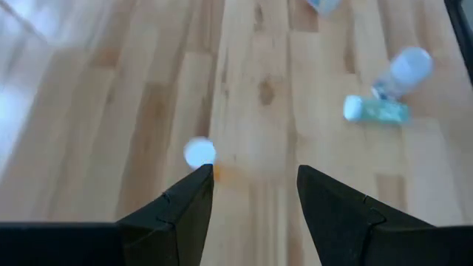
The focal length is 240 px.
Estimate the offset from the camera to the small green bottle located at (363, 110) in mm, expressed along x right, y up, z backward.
[137, 27, -258]
